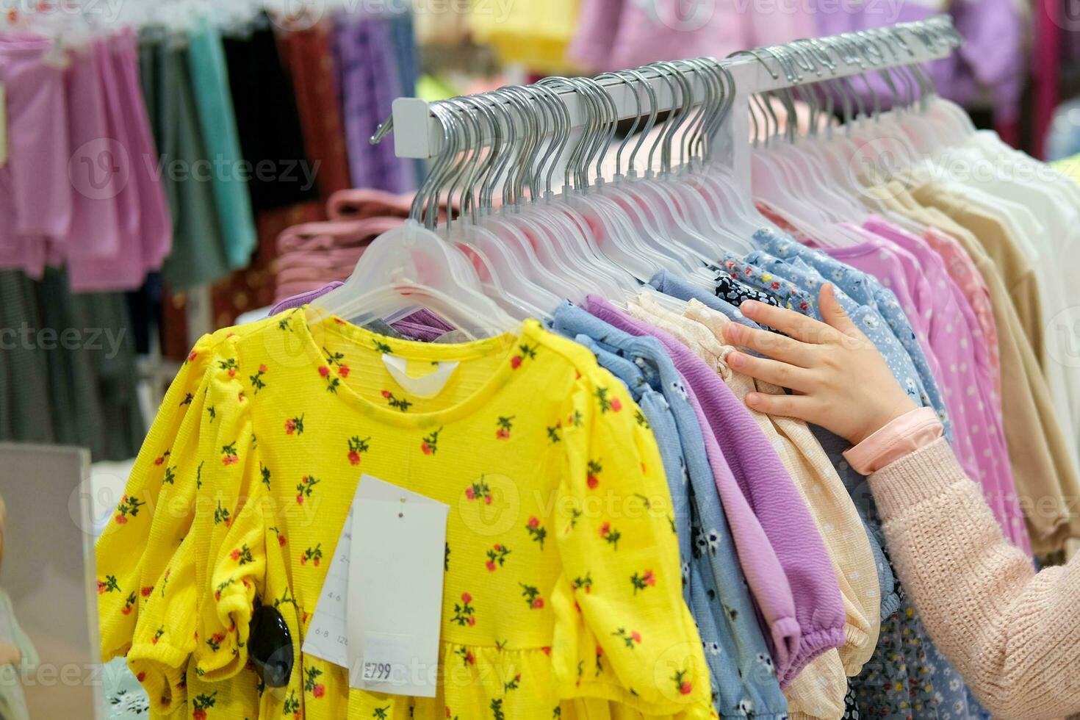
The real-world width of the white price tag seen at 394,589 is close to 46 mm.
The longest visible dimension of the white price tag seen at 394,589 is 104 mm.
